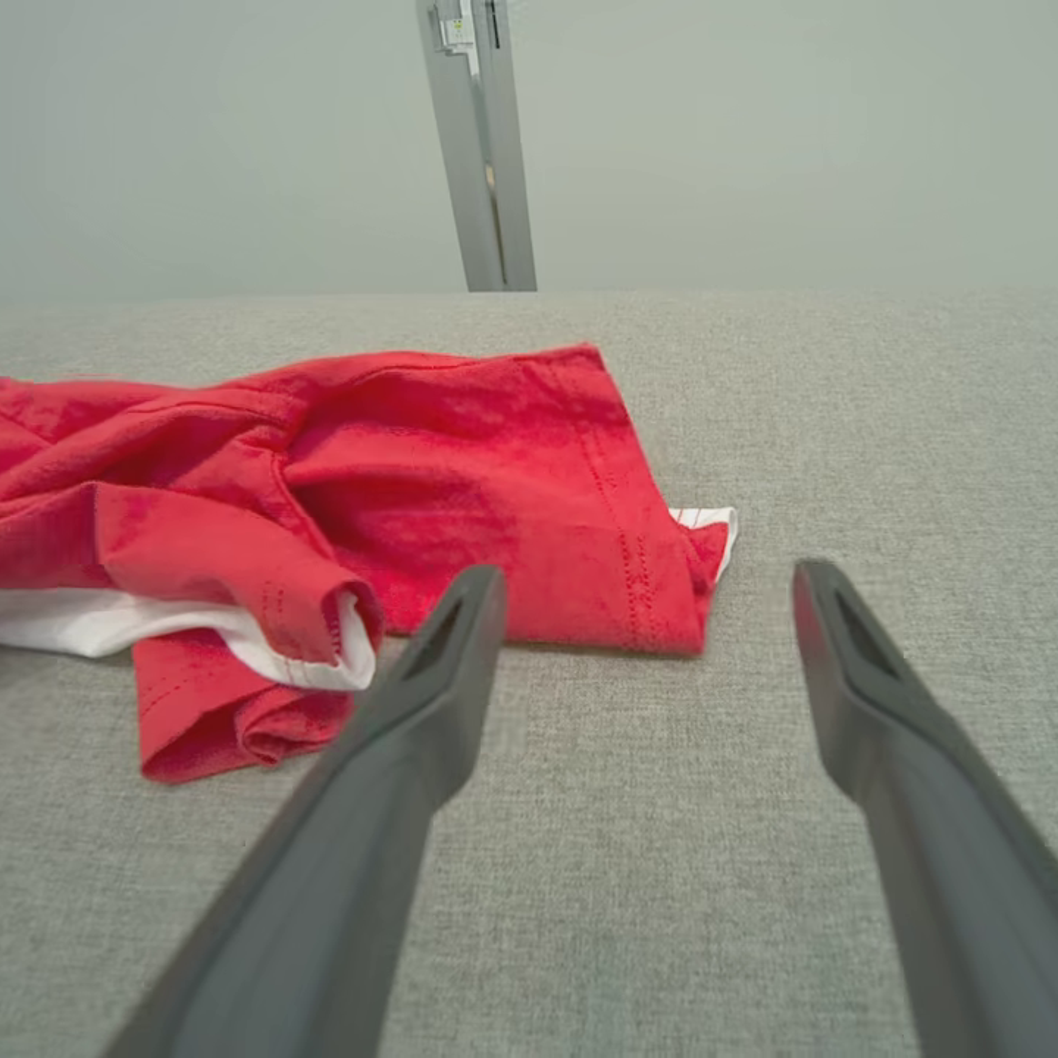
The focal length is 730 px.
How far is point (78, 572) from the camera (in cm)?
21.3
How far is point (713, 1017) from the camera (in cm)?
14.8
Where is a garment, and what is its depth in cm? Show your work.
Location: (240, 523)
Opposite edges: (205, 388), (210, 772)
Size in the image = √((210 - 205)² + (772 - 388)²) = 384 px
Actual size ≈ 11.0 cm
Distance = focal length × actual size / size in the image = 730 × 11.0 / 384 = 20.9 cm
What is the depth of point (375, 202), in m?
0.718
